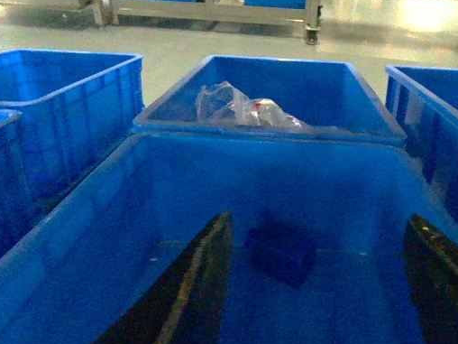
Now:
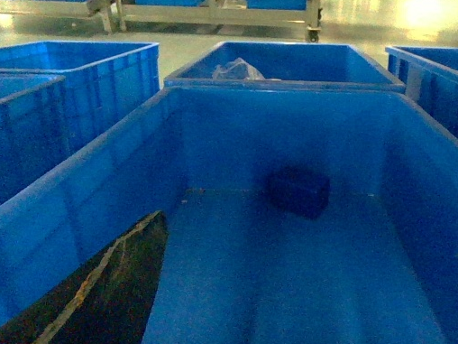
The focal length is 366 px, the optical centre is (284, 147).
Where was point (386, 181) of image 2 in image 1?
[379, 245]
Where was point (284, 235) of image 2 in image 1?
[262, 309]
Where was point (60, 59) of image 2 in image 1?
[37, 69]
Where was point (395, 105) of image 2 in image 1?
[392, 164]
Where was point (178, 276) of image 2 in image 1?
out of view
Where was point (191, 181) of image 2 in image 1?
[163, 234]
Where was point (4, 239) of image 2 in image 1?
out of view
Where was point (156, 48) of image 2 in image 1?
[139, 61]
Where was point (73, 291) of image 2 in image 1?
on the gripper
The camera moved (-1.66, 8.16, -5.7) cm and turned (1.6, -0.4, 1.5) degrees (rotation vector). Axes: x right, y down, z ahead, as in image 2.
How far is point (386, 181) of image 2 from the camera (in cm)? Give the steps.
In image 1: (379, 245)
Lens distortion: small
Corrected for the turn = (379, 245) rotated by (-1.6, 0.4, -1.5) degrees = (385, 254)
Parallax in y = 254 - 181 = 73 px
Pixels from centre = 254 - 147 = 107 px
Depth = (focal length * move down - pixels from centre * move ahead) / parallax = (366 * 8.16 - 107 * (-5.7)) / 73 = (2986.56 - (-609.9)) / 73 = 3596.46 / 73 = 49.3 cm
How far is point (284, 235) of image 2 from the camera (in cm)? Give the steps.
In image 1: (262, 309)
Lens distortion: small
Corrected for the turn = (262, 309) rotated by (-1.6, 0.4, -1.5) degrees = (269, 322)
Parallax in y = 322 - 235 = 87 px
Pixels from centre = 322 - 147 = 175 px
Depth = (focal length * move down - pixels from centre * move ahead) / parallax = (366 * 8.16 - 175 * (-5.7)) / 87 = (2986.56 - (-997.5)) / 87 = 3984.06 / 87 = 45.8 cm
